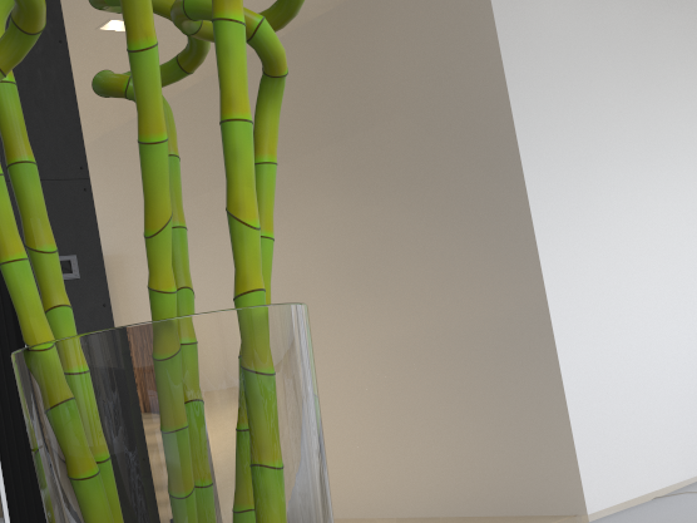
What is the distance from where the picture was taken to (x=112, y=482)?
2.12ft

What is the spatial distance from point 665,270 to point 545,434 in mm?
1293

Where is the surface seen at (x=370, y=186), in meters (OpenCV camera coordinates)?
(0.12, -0.42, 6.27)

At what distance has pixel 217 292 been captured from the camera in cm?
735

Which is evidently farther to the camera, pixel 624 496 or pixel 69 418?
pixel 624 496

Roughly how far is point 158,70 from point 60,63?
2.90 metres

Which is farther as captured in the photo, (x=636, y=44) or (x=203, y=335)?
(x=636, y=44)

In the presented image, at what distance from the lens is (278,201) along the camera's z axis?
6.84 m

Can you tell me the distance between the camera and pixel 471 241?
5774 mm

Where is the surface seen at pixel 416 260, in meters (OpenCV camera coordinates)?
(0.36, 0.00, 6.05)

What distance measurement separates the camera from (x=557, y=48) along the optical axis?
5.90 meters

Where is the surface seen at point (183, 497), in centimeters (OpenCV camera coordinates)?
(-10, 14, 64)

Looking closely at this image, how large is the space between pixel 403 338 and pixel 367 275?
0.43 m

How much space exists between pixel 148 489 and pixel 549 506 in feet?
16.8

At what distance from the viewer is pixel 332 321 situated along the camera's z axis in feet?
21.5

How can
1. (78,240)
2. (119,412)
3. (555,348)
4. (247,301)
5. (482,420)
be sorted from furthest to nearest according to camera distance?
(482,420)
(555,348)
(78,240)
(247,301)
(119,412)

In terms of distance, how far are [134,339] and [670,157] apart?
20.2ft

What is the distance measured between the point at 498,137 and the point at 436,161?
1.36 ft

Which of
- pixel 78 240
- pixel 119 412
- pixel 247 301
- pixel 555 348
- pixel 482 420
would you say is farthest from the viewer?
pixel 482 420

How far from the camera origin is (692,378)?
20.3 ft

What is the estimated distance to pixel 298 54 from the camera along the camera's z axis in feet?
21.7

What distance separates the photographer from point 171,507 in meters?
0.64

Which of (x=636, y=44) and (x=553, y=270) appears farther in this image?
(x=636, y=44)
